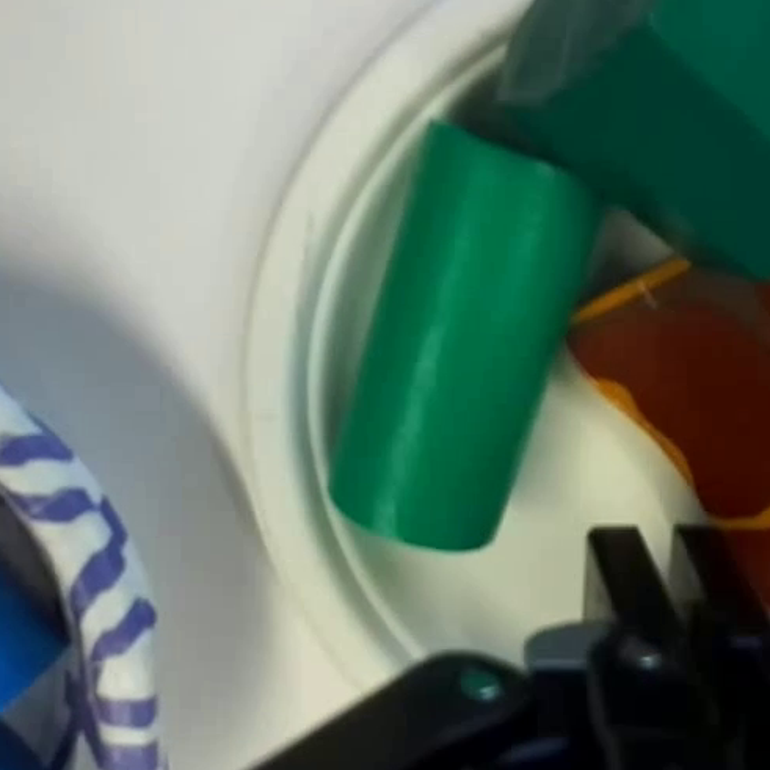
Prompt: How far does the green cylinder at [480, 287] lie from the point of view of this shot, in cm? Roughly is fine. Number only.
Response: 17

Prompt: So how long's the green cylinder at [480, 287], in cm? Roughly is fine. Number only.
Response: 6

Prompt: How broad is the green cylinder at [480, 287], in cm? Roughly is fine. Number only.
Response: 3

